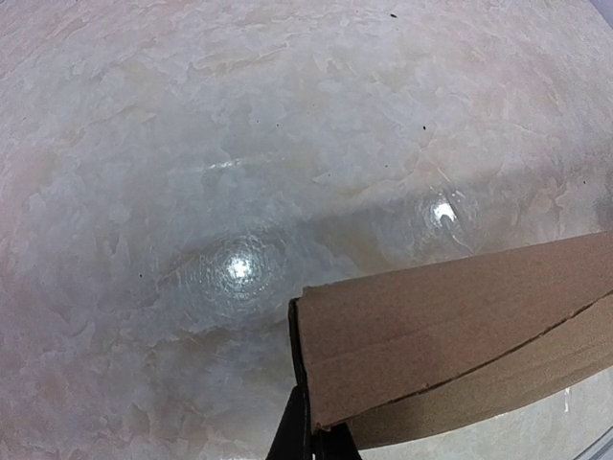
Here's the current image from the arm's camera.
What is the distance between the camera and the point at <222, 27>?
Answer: The point at <222, 27> sits about 249 millimetres away.
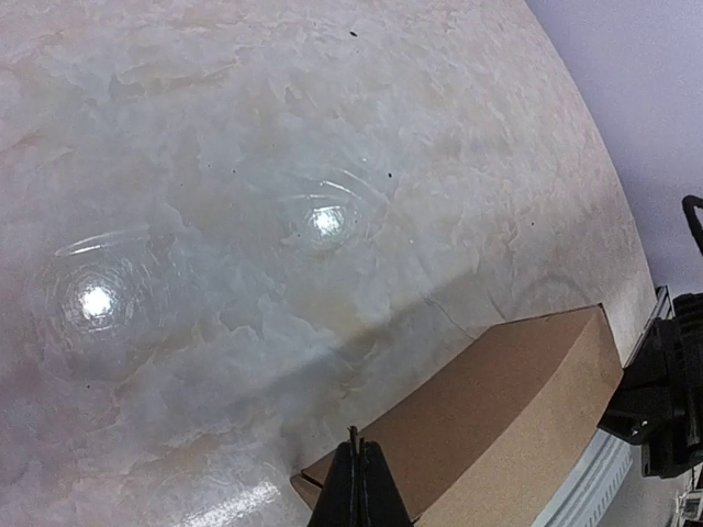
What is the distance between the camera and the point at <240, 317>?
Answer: The point at <240, 317> sits about 186 millimetres away.
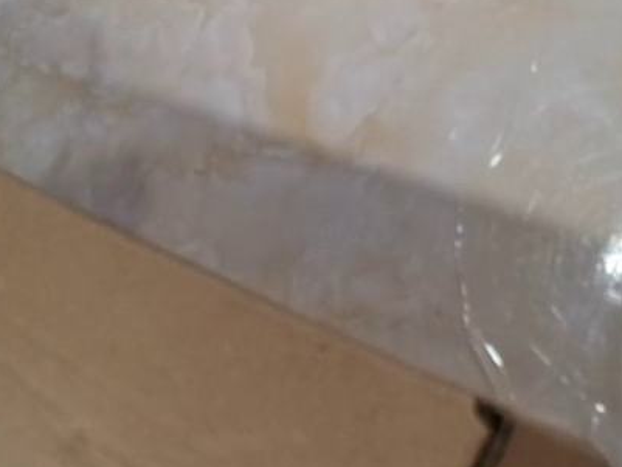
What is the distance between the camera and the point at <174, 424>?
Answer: The point at <174, 424> sits about 121 millimetres away.
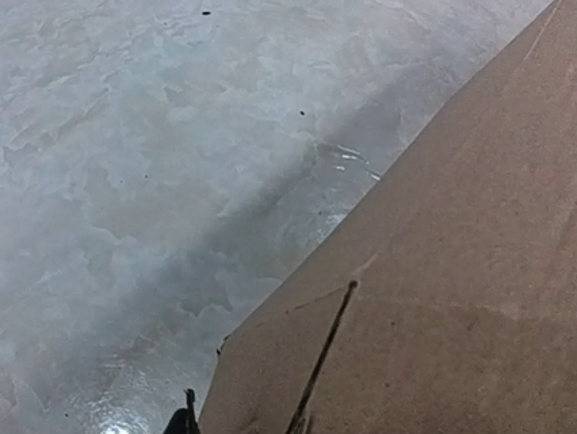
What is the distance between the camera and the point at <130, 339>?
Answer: The point at <130, 339> sits about 204 millimetres away.
